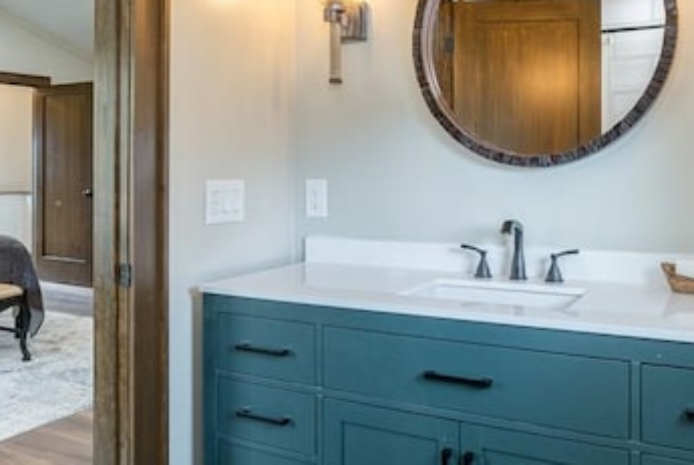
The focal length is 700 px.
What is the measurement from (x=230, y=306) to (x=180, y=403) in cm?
33

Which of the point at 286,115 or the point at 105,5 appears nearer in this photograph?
the point at 105,5

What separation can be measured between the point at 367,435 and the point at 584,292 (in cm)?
67

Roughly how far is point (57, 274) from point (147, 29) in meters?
5.86

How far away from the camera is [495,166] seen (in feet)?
7.02

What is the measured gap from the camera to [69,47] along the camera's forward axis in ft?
22.2

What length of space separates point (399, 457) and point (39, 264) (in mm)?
6363

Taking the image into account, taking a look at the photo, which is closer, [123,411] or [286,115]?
[123,411]

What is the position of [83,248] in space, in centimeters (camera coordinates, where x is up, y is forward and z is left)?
(-14, 687, 253)

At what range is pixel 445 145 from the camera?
2214 millimetres

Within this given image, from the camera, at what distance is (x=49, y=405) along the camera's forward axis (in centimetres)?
373

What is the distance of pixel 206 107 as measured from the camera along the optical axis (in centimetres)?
206

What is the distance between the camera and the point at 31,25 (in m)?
6.40

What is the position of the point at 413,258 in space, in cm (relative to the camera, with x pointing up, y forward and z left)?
(-8, 228, -21)

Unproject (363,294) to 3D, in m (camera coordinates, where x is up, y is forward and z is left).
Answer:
(-0.16, 1.84, -0.04)

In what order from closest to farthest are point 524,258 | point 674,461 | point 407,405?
point 674,461
point 407,405
point 524,258

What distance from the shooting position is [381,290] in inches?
75.4

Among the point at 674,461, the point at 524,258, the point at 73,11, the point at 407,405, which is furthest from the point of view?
the point at 73,11

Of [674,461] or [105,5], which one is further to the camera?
[105,5]

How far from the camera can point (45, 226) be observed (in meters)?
7.10

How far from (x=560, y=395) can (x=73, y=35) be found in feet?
20.4

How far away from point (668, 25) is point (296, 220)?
4.36 feet

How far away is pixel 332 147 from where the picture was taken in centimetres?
240
